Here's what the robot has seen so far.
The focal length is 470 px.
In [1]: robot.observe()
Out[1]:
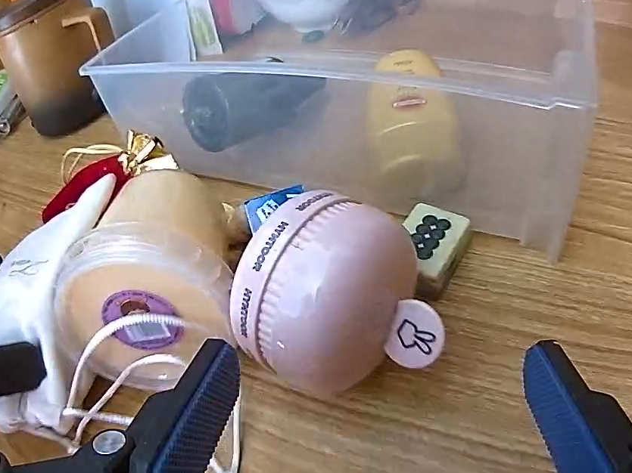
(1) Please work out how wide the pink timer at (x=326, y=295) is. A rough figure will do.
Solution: approximately 6 cm
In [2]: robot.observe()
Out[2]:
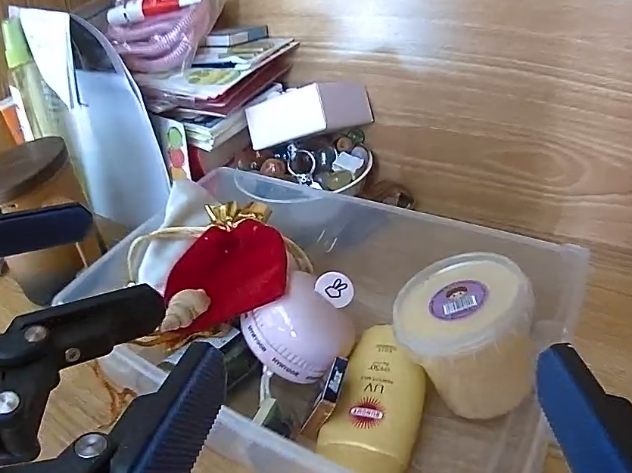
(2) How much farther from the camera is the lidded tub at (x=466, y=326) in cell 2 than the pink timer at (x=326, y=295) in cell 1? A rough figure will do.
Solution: 8 cm
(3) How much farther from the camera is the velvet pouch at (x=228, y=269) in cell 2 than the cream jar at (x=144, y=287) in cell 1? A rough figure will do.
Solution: 12 cm
